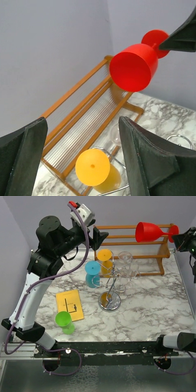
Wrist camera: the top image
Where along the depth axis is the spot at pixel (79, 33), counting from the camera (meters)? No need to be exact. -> 0.71
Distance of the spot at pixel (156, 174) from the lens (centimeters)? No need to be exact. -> 7
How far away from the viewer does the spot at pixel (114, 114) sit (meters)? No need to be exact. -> 0.66
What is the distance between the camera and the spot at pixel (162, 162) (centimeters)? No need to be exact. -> 6
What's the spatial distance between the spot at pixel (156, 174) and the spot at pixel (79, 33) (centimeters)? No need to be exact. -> 72
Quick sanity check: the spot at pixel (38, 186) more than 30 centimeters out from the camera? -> yes
